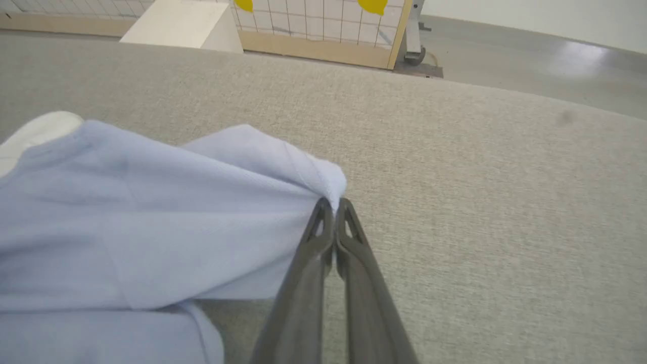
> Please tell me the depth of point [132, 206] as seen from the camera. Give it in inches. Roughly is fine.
Approx. 5 inches
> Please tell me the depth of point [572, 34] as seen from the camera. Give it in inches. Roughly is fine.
Approx. 30 inches
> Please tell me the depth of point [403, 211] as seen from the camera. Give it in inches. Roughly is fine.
Approx. 7 inches
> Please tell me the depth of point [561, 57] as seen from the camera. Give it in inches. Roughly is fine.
Approx. 33 inches
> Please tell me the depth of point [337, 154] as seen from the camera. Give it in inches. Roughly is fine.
Approx. 7 inches
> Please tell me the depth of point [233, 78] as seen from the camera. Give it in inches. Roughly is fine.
Approx. 9 inches
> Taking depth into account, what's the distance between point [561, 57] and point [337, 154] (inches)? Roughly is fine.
Approx. 45 inches
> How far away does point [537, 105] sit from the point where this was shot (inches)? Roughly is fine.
Approx. 9 inches
